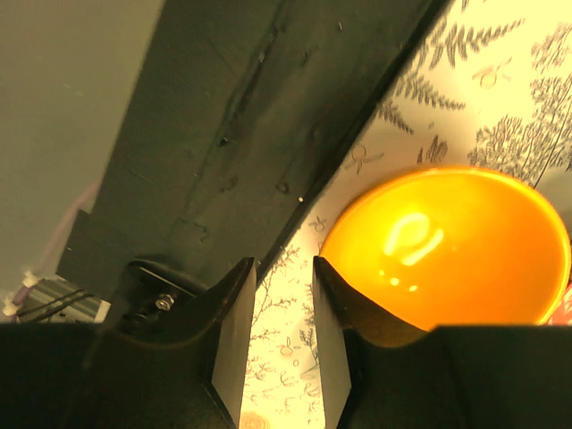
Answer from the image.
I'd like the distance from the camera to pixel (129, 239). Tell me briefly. The z-distance from the camera to pixel (129, 239) is 24.2cm.
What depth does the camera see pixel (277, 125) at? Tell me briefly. Along the camera's viewing axis, pixel (277, 125) is 19.8cm out.
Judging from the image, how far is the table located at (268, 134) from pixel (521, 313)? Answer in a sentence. A straight line from the table located at (268, 134) to pixel (521, 313) would be 16.0cm long.
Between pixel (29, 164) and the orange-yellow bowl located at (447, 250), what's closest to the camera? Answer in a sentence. Out of pixel (29, 164) and the orange-yellow bowl located at (447, 250), closest to the camera is the orange-yellow bowl located at (447, 250).
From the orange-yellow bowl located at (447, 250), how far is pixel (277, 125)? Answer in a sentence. The segment joining the orange-yellow bowl located at (447, 250) and pixel (277, 125) has a length of 11.8cm.
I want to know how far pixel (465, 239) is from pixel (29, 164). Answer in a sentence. In the real scene, pixel (465, 239) and pixel (29, 164) are separated by 26.9cm, point to point.
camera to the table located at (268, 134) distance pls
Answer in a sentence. The z-distance from the camera to the table located at (268, 134) is 20.1cm.
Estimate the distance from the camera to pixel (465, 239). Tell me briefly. The distance from the camera to pixel (465, 239) is 18.8cm.
